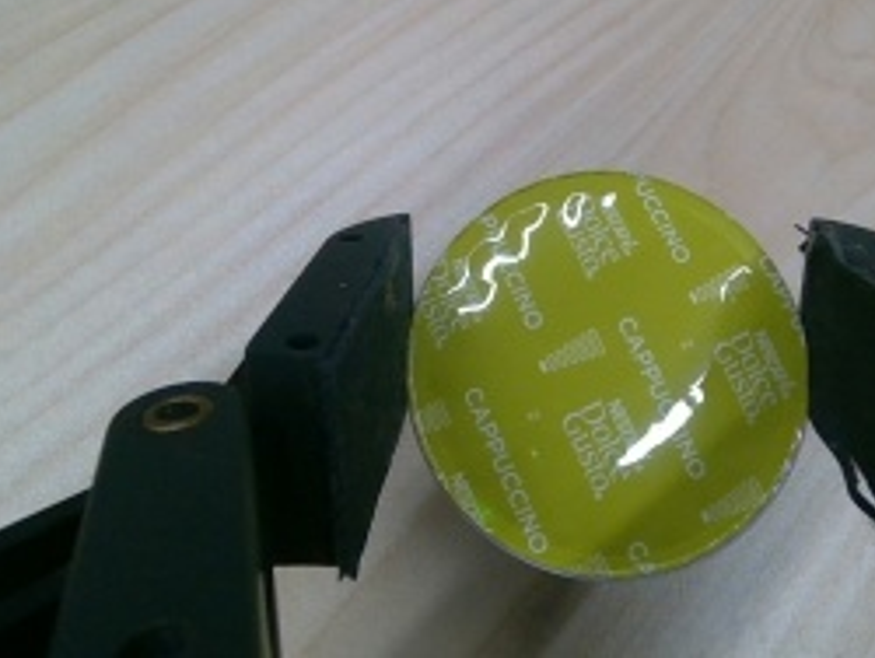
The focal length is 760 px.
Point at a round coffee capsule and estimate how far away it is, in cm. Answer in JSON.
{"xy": [610, 362], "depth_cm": 9.3}
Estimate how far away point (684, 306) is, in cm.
9.5
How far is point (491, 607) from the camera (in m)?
0.119
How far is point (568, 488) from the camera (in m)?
0.089
